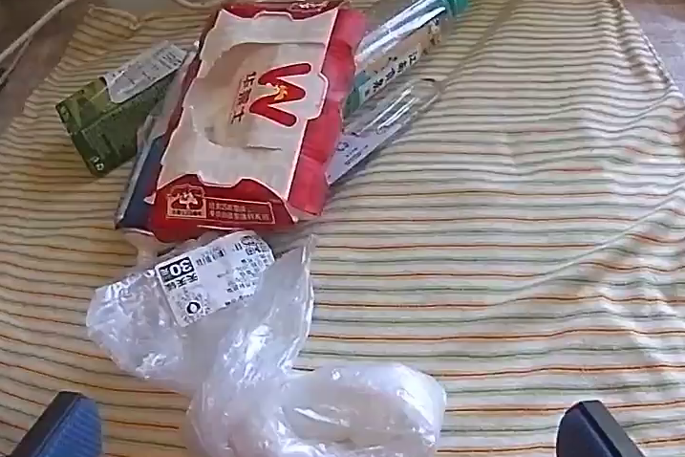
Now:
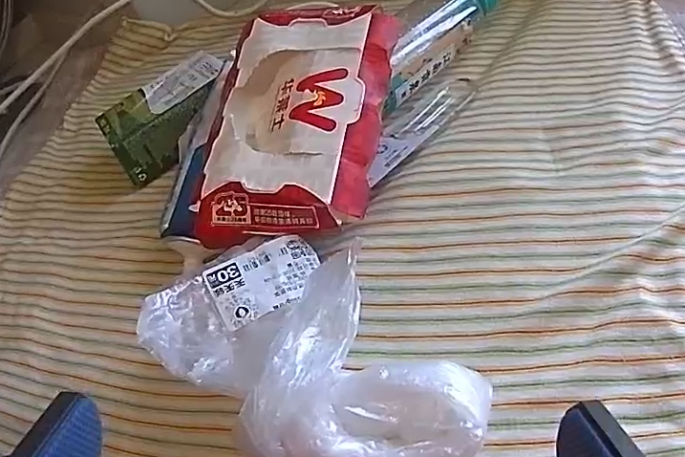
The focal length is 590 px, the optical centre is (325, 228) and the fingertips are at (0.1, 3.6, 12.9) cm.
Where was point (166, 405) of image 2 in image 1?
[115, 400]
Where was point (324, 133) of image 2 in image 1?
[284, 128]
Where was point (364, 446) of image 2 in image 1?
[314, 448]
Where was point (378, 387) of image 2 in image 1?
[330, 389]
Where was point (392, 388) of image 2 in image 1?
[343, 390]
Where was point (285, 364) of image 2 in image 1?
[234, 362]
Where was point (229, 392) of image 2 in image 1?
[178, 389]
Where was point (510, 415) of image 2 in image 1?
[465, 421]
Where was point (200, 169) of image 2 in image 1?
[157, 161]
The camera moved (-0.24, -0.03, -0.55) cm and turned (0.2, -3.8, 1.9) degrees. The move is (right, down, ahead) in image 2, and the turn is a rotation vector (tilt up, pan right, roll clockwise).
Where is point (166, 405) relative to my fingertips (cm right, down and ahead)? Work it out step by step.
Same point in image 1: (115, 400)
Lens distortion: too large to triangulate
Depth ≈ 29.5 cm
Right of the camera ≈ -8.4 cm
Down from the camera ≈ 9.4 cm
From the fingertips = (right, down, depth) - fingertips = (-8.4, 9.4, 29.5) - (0.1, 3.6, 12.9) = (-8.5, 5.8, 16.6) cm
Between the fingers? no
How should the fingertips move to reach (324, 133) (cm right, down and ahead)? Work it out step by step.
Same point in image 1: (284, 128)
Lens distortion: small
With the camera's turn undone = (284, 128) rotated by (-0.2, 3.8, -1.9) degrees = (320, 131)
Disparity in x = 320 - 324 = -4 px, too small to triangulate
Depth ≈ 31.8 cm
Right of the camera = (x - centre x) * depth / focal length = (324 - 325) * 31.8 / 590 = -0.1 cm
Down from the camera = (y - centre y) * depth / focal length = (133 - 228) * 31.8 / 590 = -5.1 cm
From the fingertips = (right, down, depth) - fingertips = (-0.1, -5.1, 31.8) - (0.1, 3.6, 12.9) = (-0.2, -8.7, 18.9) cm
Between the fingers? no
